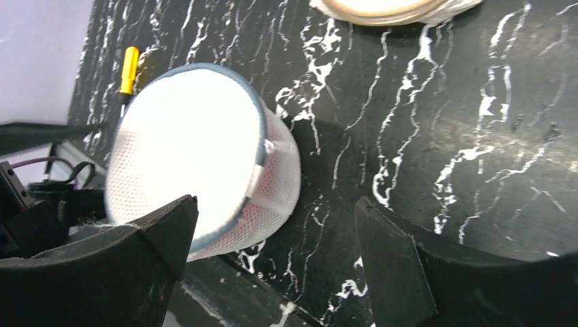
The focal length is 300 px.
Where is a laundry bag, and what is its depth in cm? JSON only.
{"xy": [205, 146], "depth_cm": 23.2}
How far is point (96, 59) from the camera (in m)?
0.606
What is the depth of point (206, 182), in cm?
22.3
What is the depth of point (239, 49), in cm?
38.2
